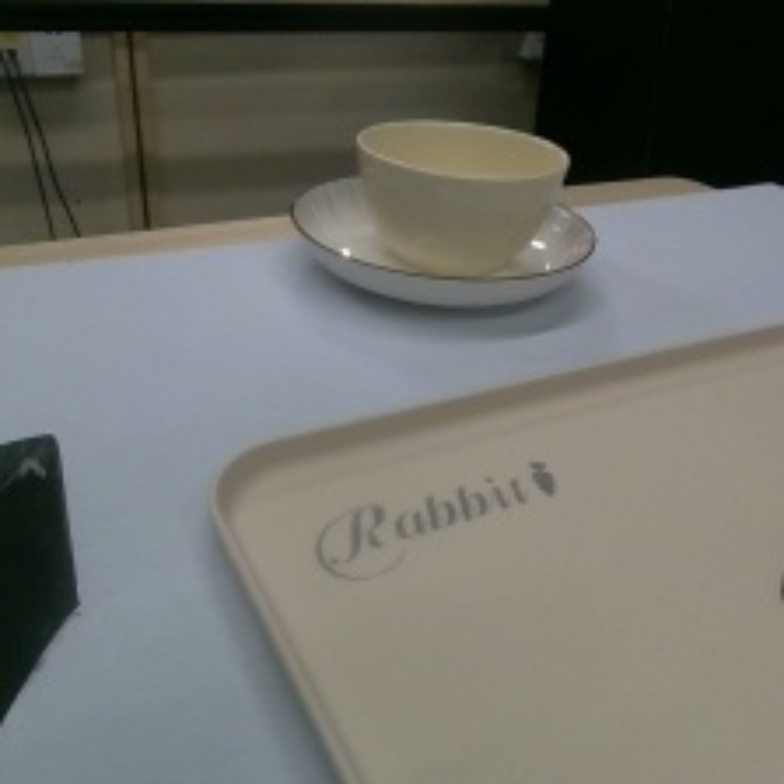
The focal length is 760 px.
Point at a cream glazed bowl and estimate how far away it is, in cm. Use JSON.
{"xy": [460, 180], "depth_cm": 38.3}
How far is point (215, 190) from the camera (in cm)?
160.2
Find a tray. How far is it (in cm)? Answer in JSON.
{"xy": [505, 547], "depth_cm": 26.2}
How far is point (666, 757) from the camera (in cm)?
19.9
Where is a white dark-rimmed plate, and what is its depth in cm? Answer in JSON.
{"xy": [330, 218], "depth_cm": 48.8}
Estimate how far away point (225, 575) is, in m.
0.25
